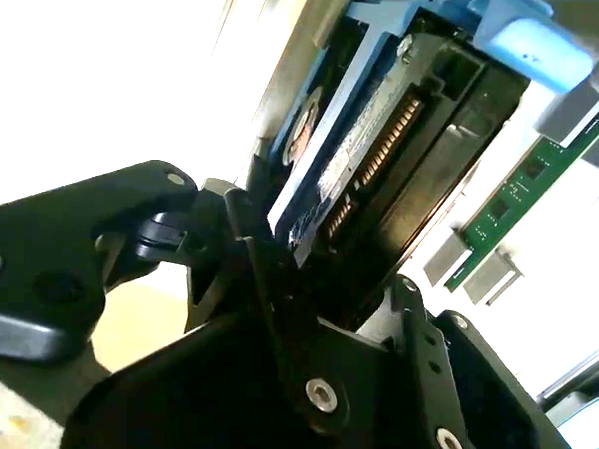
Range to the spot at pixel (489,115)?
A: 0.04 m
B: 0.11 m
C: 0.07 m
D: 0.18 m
C
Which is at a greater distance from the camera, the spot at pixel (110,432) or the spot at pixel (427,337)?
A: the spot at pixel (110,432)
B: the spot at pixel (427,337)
B
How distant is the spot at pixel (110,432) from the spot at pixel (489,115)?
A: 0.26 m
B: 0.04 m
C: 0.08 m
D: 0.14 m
C
